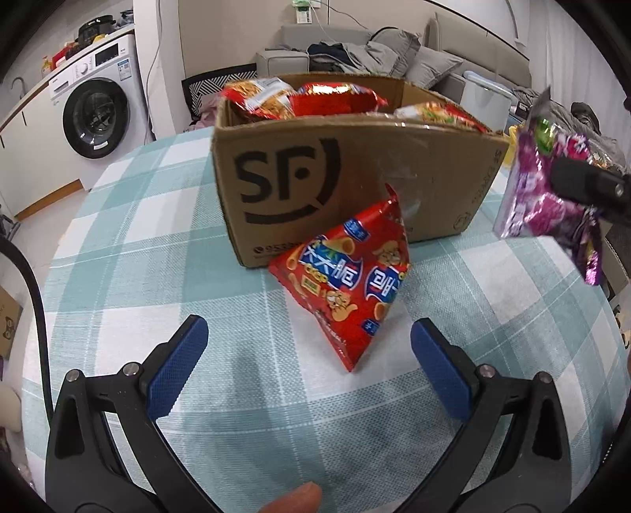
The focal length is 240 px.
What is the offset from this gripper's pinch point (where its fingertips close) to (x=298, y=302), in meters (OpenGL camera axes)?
(-0.007, -0.001, -0.023)

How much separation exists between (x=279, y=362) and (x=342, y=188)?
10.5cm

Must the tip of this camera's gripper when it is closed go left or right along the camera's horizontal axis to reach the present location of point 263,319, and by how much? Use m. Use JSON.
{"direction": "left", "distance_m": 0.029}

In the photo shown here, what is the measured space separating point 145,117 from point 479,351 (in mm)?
1751

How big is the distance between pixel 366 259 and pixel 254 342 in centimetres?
8.2

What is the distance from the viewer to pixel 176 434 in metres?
0.088

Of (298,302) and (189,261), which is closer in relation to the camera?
(298,302)

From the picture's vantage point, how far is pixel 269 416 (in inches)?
4.05

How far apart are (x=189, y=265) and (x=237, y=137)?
4.71 inches

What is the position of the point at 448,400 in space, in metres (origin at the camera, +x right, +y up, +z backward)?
(0.051, -0.055, -0.064)

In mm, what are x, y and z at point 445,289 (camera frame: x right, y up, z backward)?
(99, -31, -154)

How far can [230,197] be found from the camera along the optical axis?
12.3 cm

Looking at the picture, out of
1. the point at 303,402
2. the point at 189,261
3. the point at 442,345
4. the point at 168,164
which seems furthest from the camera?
the point at 168,164

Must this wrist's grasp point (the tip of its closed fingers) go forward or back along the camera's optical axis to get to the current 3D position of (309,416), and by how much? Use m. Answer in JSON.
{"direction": "back", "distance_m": 0.026}

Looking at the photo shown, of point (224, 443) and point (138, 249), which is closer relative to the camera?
point (224, 443)

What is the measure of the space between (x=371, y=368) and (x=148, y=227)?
0.792 ft

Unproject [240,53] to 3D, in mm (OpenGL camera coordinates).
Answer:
(-605, 1709, -1577)

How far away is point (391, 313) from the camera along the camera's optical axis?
0.148 metres

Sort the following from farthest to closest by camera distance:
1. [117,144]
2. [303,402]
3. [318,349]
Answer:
[117,144] → [318,349] → [303,402]

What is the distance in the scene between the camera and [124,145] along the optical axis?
1.167 meters

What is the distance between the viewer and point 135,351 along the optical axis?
121 mm

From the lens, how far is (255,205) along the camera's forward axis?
5.14 inches

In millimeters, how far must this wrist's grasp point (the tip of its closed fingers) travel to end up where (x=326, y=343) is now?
26

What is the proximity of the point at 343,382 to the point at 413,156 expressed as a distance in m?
0.134

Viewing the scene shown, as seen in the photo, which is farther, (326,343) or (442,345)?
(326,343)

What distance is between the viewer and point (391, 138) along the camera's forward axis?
0.113m

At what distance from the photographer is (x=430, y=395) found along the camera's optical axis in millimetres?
109
